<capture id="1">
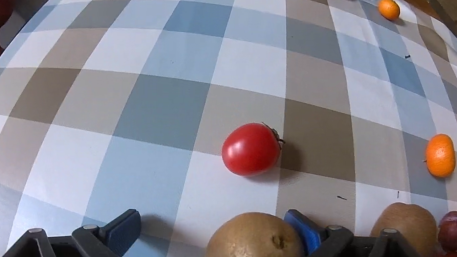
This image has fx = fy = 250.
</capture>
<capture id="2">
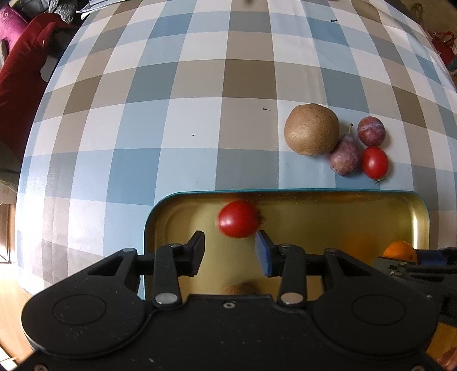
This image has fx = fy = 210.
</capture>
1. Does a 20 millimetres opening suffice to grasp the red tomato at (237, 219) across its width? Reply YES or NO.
NO
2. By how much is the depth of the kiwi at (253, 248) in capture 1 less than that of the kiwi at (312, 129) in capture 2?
69 millimetres
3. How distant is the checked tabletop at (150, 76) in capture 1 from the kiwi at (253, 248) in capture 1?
around 168 millimetres
